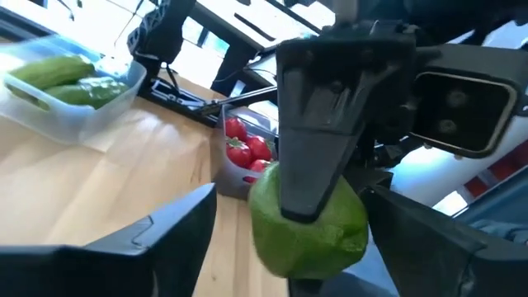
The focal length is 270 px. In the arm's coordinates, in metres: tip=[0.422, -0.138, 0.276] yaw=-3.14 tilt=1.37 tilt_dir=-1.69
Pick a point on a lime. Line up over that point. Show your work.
Lime: pixel (309, 223)
Spot straight below the gripper: (290, 197)
Gap right in the image ≈ -0.002 m
Gap up in the image ≈ -0.022 m
Image right, in the arm's axes = (cos(yaw), sin(yaw)) = (cos(-3.14), sin(-3.14)) = (-1.000, -0.002)
Image up, in the arm's axes = (-sin(yaw), cos(yaw)) = (0.002, -1.000)
Move = gap right × image right + gap up × image up = -0.002 × (-1.000, -0.002) + (-0.022) × (0.002, -1.000) = (0.002, 0.022) m
Target = tip + move = (0.422, -0.138) + (0.002, 0.022) = (0.424, -0.116) m
Length of the move = √(0.002² + 0.022²) = 0.022 m
Lined up before moving (within 0.02 m)? 0.022 ≥ 0.02, so no
